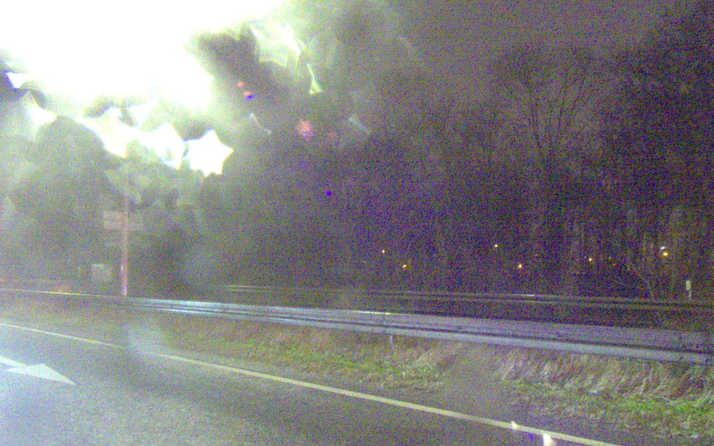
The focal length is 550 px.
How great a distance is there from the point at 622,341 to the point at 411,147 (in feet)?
67.2

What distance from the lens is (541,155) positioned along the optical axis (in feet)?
136

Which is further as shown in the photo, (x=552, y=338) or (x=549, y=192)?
(x=549, y=192)

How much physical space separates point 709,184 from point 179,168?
44.1m

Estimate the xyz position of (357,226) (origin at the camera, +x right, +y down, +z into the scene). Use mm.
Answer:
(161, 496, 72172)

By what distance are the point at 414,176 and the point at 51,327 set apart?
49.8 feet

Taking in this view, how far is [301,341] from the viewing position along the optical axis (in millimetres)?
8751

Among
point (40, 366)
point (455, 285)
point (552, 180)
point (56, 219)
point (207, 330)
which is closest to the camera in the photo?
point (40, 366)

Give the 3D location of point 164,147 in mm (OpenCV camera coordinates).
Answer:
(-17260, -6572, 50947)

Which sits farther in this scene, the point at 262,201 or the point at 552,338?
the point at 262,201

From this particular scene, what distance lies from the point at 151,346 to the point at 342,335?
367 cm

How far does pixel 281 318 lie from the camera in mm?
9288

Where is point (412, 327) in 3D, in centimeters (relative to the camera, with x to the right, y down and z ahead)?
(75, 136, 737)

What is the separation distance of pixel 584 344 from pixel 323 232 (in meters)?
64.4

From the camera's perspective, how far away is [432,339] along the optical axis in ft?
24.2

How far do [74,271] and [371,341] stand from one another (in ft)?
170

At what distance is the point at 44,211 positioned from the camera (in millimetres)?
64255

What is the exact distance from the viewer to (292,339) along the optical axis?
8.97 metres

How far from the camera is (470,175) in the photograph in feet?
84.0

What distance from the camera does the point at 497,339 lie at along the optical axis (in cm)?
643

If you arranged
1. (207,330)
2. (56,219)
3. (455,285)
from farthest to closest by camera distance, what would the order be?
(56,219) → (455,285) → (207,330)

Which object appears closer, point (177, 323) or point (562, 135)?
point (177, 323)

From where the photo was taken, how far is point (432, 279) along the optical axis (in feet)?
79.0
